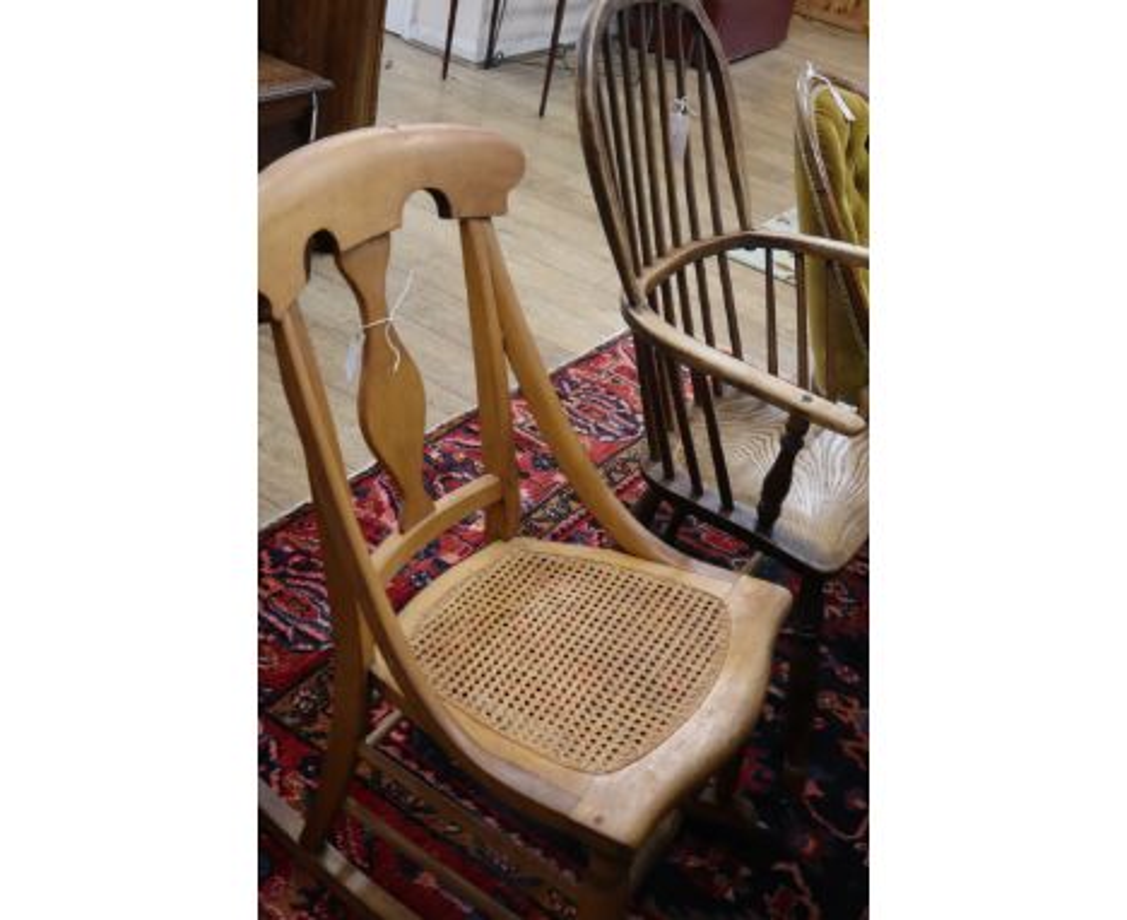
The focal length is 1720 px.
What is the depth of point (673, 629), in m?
2.140
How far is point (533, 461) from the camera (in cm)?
313.0
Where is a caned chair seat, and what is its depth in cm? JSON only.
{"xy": [596, 673], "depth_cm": 207.4}
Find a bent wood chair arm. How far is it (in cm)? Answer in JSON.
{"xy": [742, 374], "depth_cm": 219.7}
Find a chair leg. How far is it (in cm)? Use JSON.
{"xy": [803, 682], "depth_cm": 242.0}
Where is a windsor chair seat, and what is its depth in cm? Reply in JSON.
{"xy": [812, 482], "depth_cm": 246.2}
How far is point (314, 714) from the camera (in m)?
2.490
